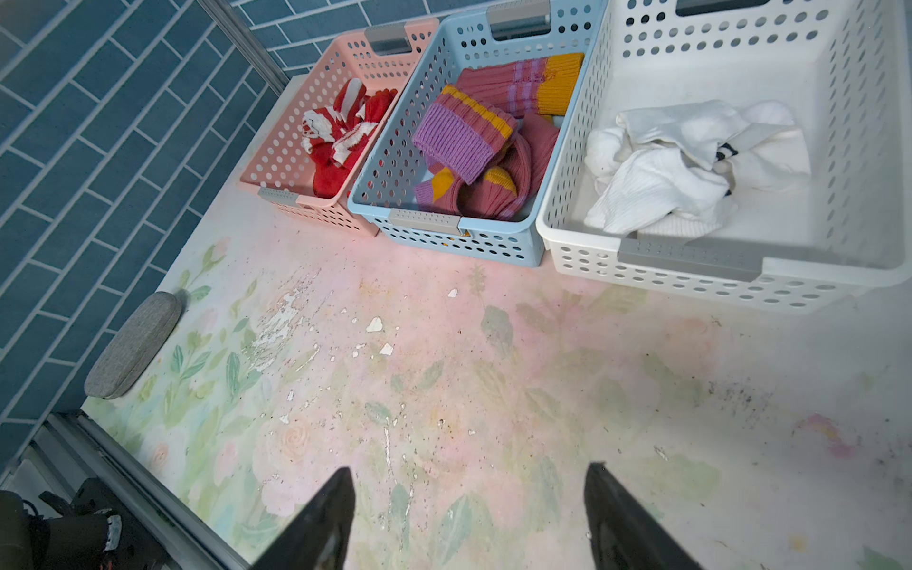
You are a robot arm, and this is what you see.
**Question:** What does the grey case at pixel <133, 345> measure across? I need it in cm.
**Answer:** 6.4cm

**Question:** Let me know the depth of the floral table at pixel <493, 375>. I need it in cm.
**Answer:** 30.9cm

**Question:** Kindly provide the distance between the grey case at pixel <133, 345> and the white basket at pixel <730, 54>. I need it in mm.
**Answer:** 850mm

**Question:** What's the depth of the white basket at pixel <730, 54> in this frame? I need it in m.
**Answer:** 0.347m

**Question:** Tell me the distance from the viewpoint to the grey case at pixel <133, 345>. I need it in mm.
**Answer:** 476mm

